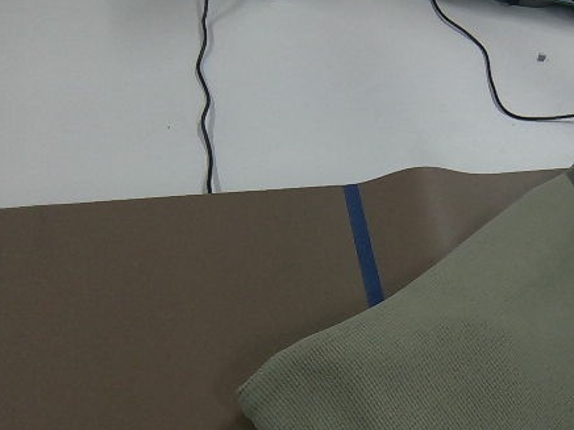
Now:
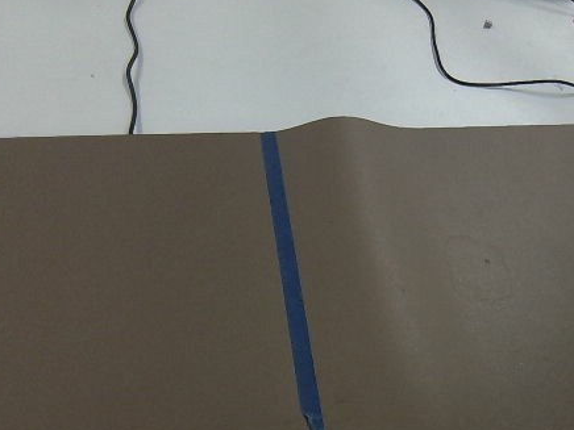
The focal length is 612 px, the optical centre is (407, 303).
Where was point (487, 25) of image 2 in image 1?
[541, 58]
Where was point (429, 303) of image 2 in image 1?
[518, 350]
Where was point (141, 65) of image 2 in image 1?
[214, 115]
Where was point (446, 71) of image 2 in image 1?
[504, 106]
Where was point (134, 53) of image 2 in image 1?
[207, 103]
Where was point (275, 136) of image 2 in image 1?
[358, 188]
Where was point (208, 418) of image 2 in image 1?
out of view
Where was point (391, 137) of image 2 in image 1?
[468, 184]
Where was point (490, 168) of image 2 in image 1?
[565, 211]
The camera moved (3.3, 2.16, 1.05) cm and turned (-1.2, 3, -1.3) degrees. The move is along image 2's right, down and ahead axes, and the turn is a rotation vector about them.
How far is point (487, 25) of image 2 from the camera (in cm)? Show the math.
In image 1: (541, 58)
Lens distortion: small
With the camera's turn undone = (541, 58) rotated by (1.2, -3, 1.3) degrees = (514, 48)
Disparity in x = 514 - 487 = 27 px
Pixels from centre = 514 - 407 = 107 px
Depth = (focal length · move right - pixels from centre · move ahead) / disparity = (612 · 3.3 - 107 · 1.05) / 27 = (2019.6 - 112.35) / 27 = 1907.25 / 27 = 70.6 cm
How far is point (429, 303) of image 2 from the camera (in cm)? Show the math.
In image 1: (518, 350)
Lens distortion: small
With the camera's turn undone = (518, 350) rotated by (1.2, -3, 1.3) degrees = (484, 339)
Disparity in x = 484 - 429 = 55 px
Pixels from centre = 484 - 407 = 77 px
Depth = (focal length · move right - pixels from centre · move ahead) / disparity = (612 · 3.3 - 77 · 1.05) / 55 = (2019.6 - 80.85) / 55 = 1938.75 / 55 = 35.2 cm
